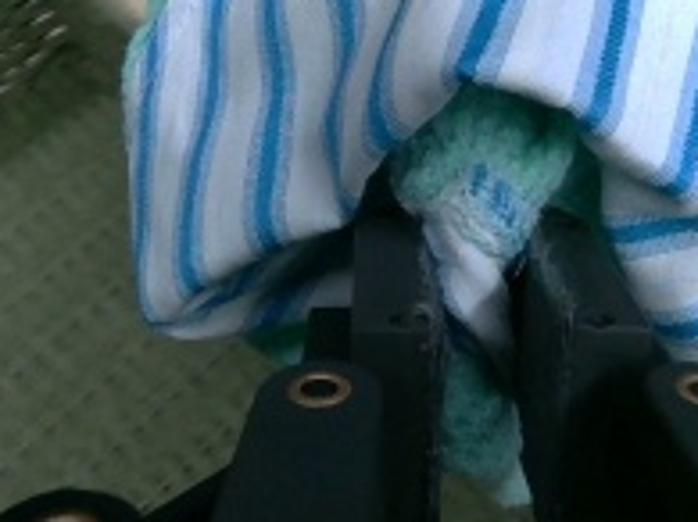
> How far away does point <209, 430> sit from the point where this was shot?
Approximately 0.306 m.
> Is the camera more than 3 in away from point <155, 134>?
Yep.
